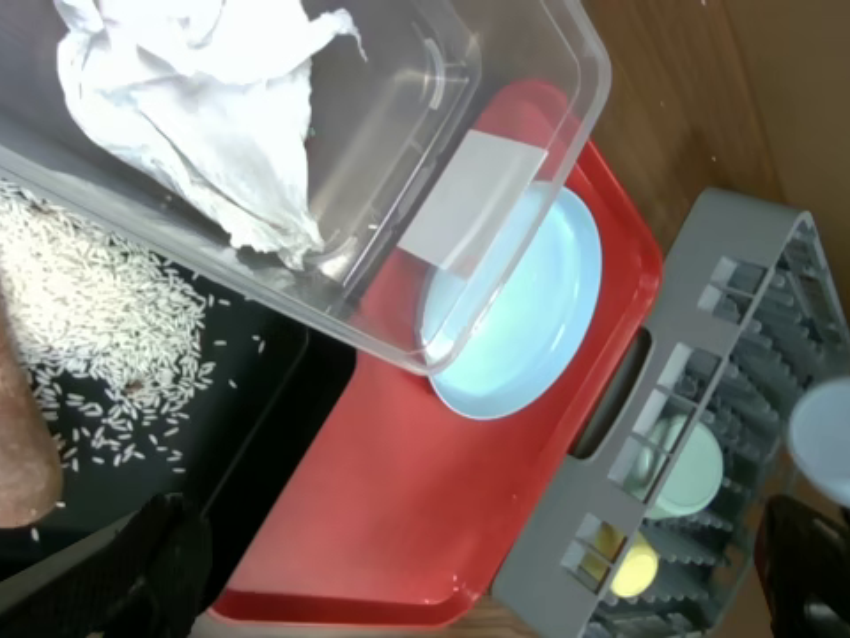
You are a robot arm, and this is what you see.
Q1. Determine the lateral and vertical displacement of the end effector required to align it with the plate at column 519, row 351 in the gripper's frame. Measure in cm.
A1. 3.0 centimeters to the right, then 15.9 centimeters down.

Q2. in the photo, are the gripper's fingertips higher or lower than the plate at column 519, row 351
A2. Lower.

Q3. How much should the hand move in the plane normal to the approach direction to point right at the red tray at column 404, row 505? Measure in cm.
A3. 6.1 centimeters to the left, then 25.4 centimeters down.

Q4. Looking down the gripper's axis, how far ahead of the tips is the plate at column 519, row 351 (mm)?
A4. Approximately 345 millimeters.

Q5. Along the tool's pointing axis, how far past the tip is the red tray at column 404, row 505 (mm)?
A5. Approximately 268 millimeters.

